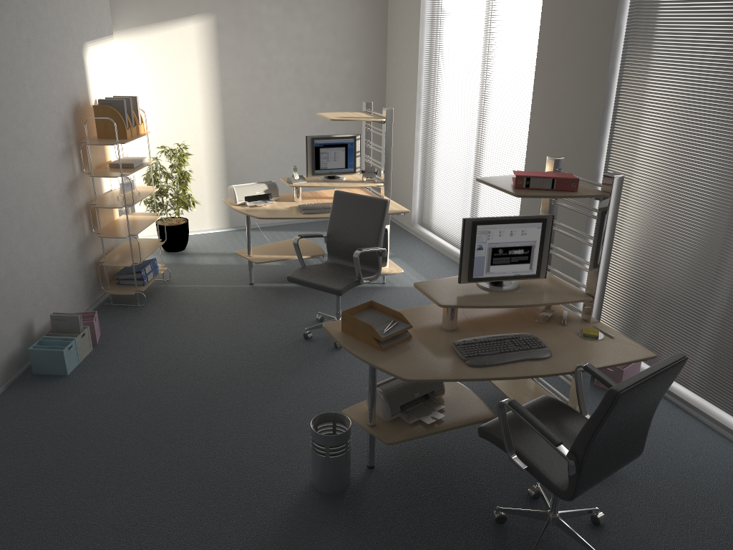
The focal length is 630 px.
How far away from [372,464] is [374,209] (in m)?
2.01

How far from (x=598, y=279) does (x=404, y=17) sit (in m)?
4.52

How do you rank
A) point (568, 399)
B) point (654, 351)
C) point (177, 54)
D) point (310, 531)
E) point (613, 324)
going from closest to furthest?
1. point (310, 531)
2. point (568, 399)
3. point (654, 351)
4. point (613, 324)
5. point (177, 54)

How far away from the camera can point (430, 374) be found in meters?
3.00

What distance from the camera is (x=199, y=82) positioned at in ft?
22.0

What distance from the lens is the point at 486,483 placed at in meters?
3.39

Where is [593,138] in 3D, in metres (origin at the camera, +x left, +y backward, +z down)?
(-1.62, -4.52, -0.97)

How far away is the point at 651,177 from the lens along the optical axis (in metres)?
4.17

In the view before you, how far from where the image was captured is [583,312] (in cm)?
359

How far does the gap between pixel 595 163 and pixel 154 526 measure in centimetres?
365

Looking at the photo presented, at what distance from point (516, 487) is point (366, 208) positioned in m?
2.32

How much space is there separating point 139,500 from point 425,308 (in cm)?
184

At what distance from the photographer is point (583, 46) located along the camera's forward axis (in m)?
4.49

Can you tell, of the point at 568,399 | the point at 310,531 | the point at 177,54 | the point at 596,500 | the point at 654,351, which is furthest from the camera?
the point at 177,54

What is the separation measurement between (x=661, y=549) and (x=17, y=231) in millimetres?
4263

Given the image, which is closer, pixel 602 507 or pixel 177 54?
pixel 602 507

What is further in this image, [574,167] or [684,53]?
[574,167]

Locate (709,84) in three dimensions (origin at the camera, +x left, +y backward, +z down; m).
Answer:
(-2.00, -3.69, -1.11)

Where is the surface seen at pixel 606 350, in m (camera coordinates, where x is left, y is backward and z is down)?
(-1.23, -3.25, 0.39)

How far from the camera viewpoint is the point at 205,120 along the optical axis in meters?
6.86

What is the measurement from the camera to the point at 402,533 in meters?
3.05

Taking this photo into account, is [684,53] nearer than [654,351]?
Yes

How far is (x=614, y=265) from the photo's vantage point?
4.58 meters
